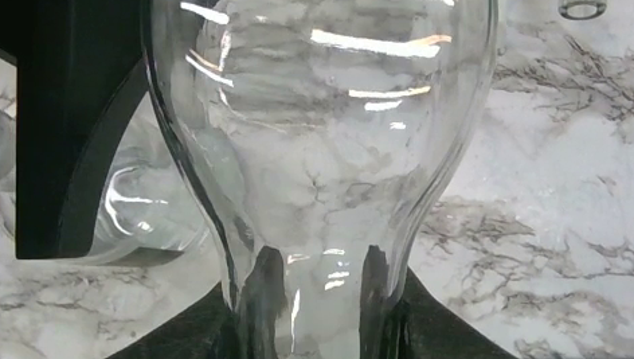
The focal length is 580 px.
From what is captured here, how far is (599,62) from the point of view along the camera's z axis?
1.424 feet

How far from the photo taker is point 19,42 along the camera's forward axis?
0.14 metres

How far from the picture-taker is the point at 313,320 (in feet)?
0.31

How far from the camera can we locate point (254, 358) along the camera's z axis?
98 mm

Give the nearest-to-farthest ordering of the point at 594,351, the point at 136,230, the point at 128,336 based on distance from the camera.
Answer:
the point at 136,230 < the point at 594,351 < the point at 128,336

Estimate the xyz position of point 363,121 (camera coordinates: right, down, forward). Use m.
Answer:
(0.007, -0.009, 0.090)

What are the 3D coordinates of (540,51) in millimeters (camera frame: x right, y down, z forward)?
(172, -98, 439)

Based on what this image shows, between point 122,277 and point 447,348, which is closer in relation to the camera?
point 447,348

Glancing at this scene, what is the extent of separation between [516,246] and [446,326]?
1.142 feet

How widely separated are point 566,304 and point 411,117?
368mm

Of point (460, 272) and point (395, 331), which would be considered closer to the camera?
point (395, 331)

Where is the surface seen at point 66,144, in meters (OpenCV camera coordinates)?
(-0.059, -0.008, 0.140)

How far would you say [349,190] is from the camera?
93mm

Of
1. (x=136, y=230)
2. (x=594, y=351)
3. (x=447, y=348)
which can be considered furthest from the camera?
(x=594, y=351)

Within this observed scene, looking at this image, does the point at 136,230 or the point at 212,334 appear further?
the point at 136,230

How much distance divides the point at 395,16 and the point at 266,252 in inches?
1.66

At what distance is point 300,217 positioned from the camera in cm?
9.3

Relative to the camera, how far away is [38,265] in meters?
0.45

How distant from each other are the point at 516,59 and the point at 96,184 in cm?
36.9

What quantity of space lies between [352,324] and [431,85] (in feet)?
0.14

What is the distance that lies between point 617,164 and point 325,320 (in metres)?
0.40

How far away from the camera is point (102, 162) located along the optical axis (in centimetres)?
15.0

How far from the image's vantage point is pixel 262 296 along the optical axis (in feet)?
0.32
